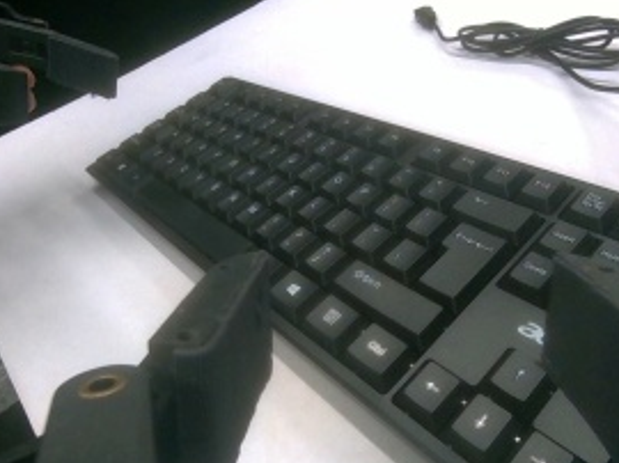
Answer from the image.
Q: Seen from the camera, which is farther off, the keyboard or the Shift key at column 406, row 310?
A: The keyboard is more distant.
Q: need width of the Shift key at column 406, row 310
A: Just about 1.4 cm.
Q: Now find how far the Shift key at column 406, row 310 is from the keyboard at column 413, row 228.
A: Around 4.1 cm.
